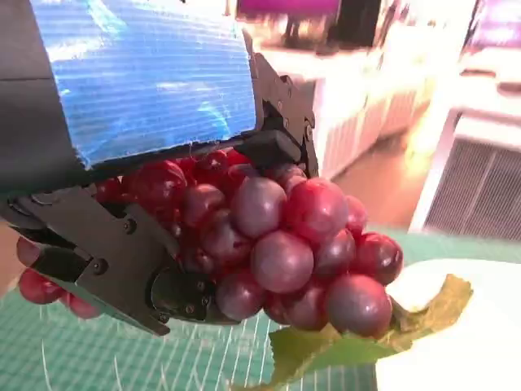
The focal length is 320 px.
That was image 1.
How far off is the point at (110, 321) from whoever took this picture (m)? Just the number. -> 0.25
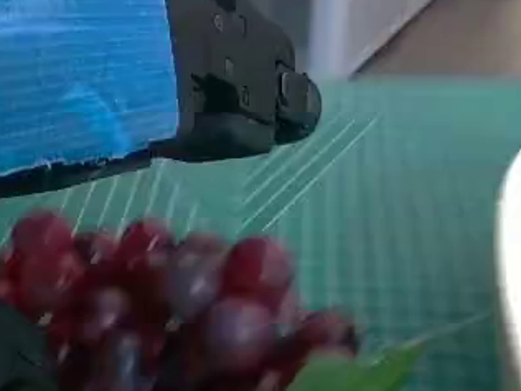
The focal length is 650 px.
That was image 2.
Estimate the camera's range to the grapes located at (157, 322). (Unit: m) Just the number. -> 0.17
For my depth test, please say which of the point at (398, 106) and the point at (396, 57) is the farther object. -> point at (396, 57)
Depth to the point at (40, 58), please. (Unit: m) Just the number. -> 0.07
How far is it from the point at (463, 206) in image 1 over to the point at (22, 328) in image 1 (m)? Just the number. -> 1.59
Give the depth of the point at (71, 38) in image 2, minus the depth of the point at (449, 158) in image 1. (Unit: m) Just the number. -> -1.22
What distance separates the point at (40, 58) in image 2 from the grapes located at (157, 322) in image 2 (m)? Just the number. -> 0.11
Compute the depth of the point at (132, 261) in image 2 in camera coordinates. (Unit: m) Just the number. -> 0.18
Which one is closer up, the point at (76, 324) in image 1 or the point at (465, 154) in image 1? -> point at (76, 324) in image 1
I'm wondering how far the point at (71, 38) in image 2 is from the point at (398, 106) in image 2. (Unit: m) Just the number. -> 0.30
